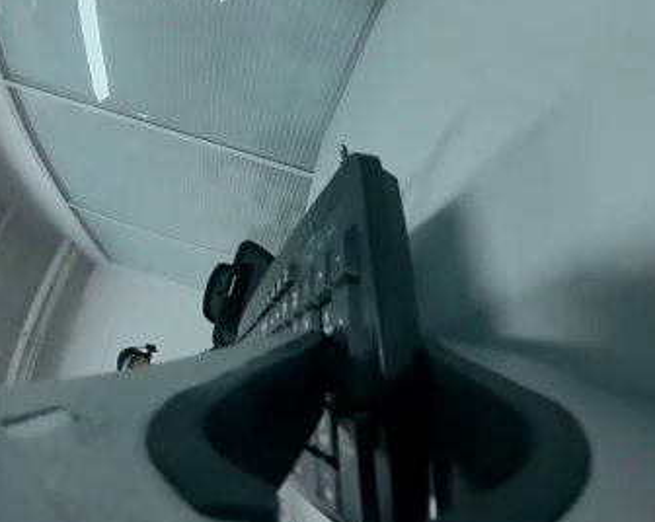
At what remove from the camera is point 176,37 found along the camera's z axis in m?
0.744

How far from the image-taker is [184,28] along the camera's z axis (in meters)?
0.711

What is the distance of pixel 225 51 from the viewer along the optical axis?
2.547ft

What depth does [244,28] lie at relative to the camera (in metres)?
0.698

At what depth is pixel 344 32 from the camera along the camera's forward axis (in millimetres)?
668

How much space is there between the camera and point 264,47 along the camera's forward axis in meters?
0.751

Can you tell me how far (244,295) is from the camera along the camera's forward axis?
58.91 inches

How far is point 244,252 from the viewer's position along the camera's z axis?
5.183ft

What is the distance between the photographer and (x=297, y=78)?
2.742ft

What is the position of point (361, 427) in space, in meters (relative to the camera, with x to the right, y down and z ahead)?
(0.009, 0.053, 0.091)
